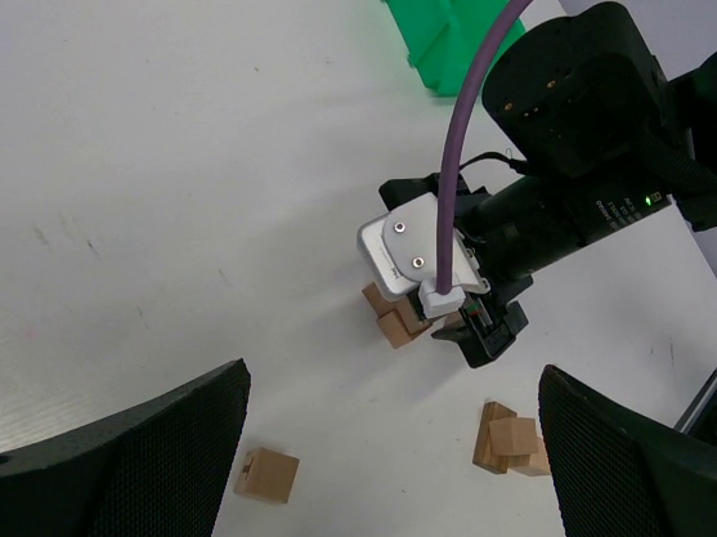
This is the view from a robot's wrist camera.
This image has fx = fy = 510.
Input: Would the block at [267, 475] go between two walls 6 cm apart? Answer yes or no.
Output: Yes.
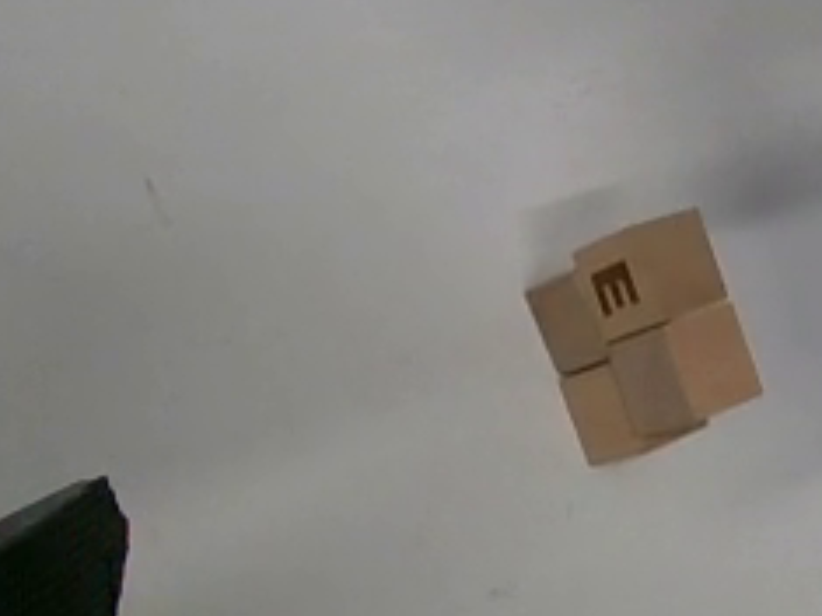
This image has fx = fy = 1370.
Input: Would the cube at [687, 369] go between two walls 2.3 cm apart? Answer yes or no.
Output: No.
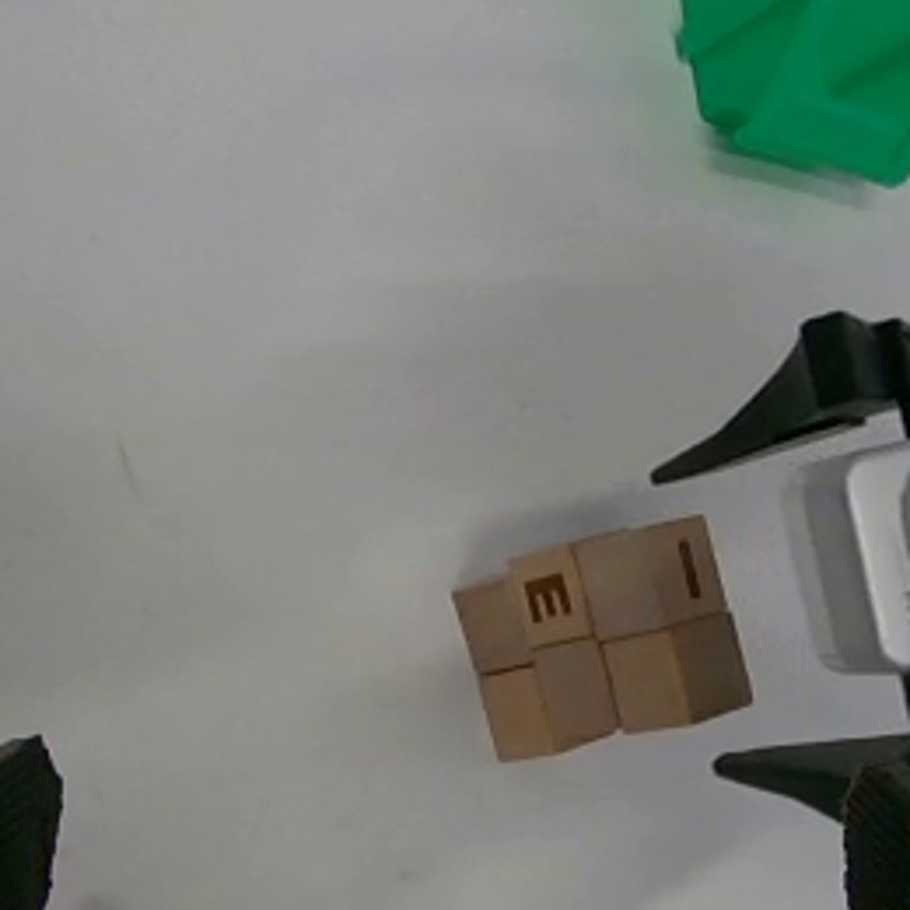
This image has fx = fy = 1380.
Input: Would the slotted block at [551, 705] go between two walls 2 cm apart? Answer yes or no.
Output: No.
